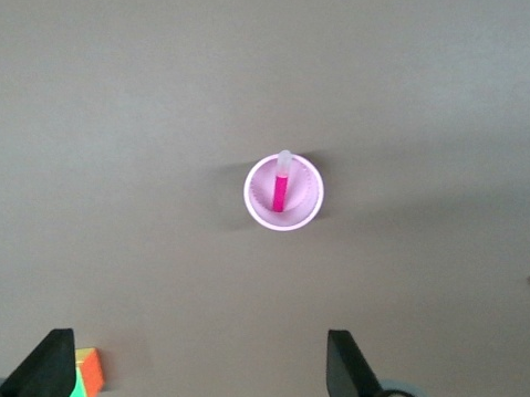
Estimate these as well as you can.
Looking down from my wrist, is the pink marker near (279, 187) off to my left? no
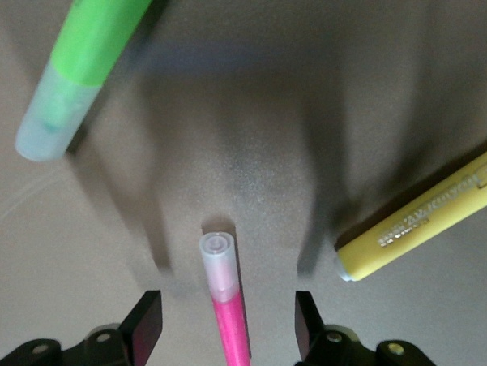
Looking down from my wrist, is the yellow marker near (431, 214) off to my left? no
